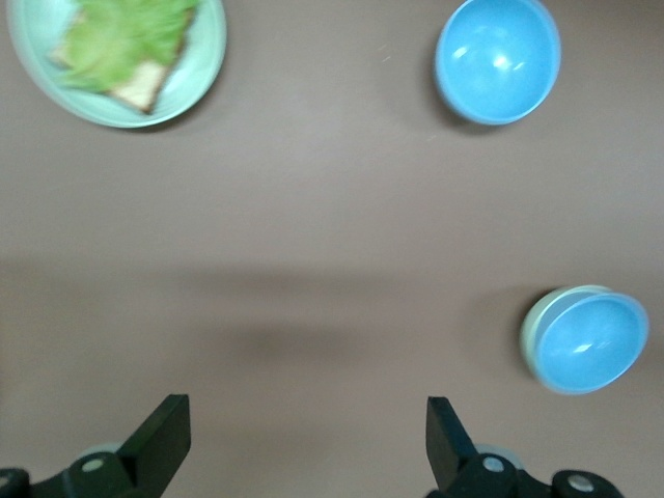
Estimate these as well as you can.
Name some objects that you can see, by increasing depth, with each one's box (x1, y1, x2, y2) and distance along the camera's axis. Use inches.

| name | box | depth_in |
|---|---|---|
| green lettuce | [60, 0, 199, 92] | 15.8 |
| light green plate | [7, 0, 226, 128] | 16.1 |
| bread slice | [50, 9, 194, 114] | 16.6 |
| blue bowl | [435, 0, 561, 126] | 18.3 |
| light green bowl | [521, 285, 611, 377] | 19.5 |
| blue bowl | [530, 292, 648, 394] | 20.7 |

